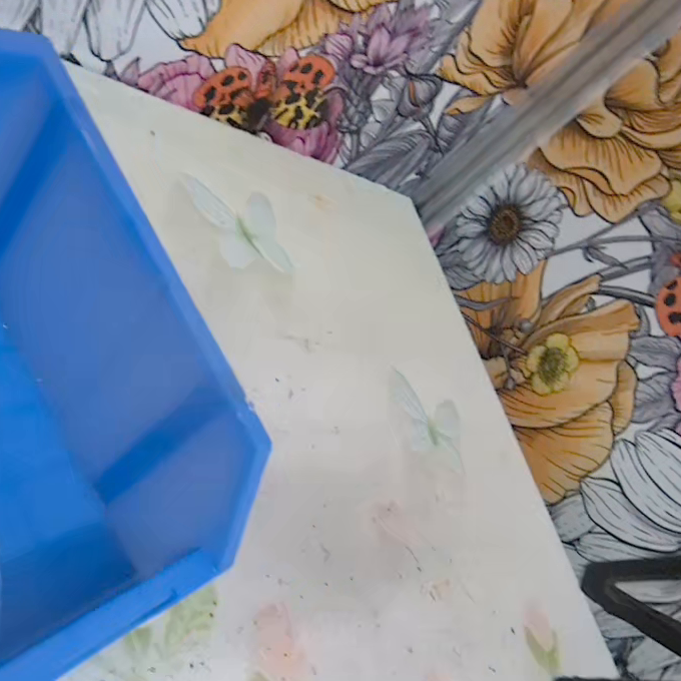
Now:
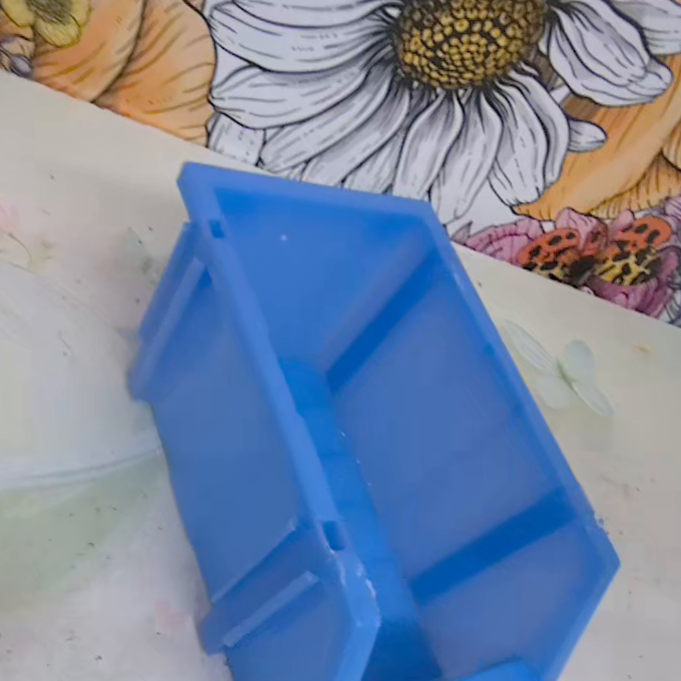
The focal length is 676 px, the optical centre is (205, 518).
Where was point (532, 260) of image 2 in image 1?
[208, 104]
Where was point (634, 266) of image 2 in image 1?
[305, 109]
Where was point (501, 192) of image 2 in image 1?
[163, 23]
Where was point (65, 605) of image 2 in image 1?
out of view
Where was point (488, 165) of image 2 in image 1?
out of view
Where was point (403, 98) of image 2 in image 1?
out of view
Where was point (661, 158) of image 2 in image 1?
out of view
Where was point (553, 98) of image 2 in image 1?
out of view
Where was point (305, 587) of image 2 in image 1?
out of view
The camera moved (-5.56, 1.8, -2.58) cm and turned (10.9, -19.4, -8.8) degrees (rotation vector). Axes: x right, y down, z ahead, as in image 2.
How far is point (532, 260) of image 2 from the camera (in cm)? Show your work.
In image 1: (208, 104)
Lens distortion: small, but non-square pixels can throw off triangulation
Estimated depth ≈ 64.3 cm
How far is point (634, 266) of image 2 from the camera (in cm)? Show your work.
In image 1: (305, 109)
Lens distortion: small, but non-square pixels can throw off triangulation
Estimated depth ≈ 65.5 cm
